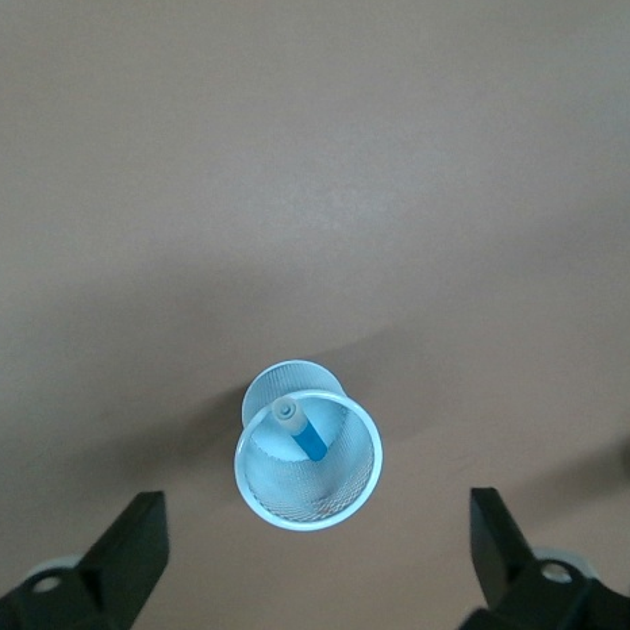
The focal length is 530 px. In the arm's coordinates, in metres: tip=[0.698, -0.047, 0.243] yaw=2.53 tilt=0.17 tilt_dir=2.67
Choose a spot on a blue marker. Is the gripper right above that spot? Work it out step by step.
Blue marker: at (288, 413)
Going straight down, the gripper lands at: (283, 356)
Gap right in the image ≈ -0.003 m
Gap up in the image ≈ -0.012 m
Image right, in the arm's axes = (cos(yaw), sin(yaw)) = (cos(2.53), sin(2.53)) = (-0.819, 0.574)
Image up, in the arm's axes = (-sin(yaw), cos(yaw)) = (-0.574, -0.819)
Move = gap right × image right + gap up × image up = -0.003 × (-0.819, 0.574) + (-0.012) × (-0.574, -0.819) = (0.009, 0.008) m
New position = tip + move = (0.698, -0.047) + (0.009, 0.008) = (0.707, -0.039) m
Distance to move = √(0.009² + 0.008²) = 0.012 m
Lined up (within 0.02 m)? 0.012 < 0.02, so yes
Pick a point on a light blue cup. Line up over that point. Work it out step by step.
Light blue cup: at (306, 471)
Going straight down, the gripper lands at: (283, 356)
Gap right in the image ≈ 0.014 m
Gap up in the image ≈ -0.084 m
Image right, in the arm's axes = (cos(yaw), sin(yaw)) = (cos(2.53), sin(2.53)) = (-0.819, 0.574)
Image up, in the arm's axes = (-sin(yaw), cos(yaw)) = (-0.574, -0.819)
Move = gap right × image right + gap up × image up = 0.014 × (-0.819, 0.574) + (-0.084) × (-0.574, -0.819) = (0.037, 0.077) m
New position = tip + move = (0.698, -0.047) + (0.037, 0.077) = (0.735, 0.030) m
Distance to move = √(0.037² + 0.077²) = 0.085 m
Lined up before moving (within 0.02 m)? 0.085 ≥ 0.02, so no
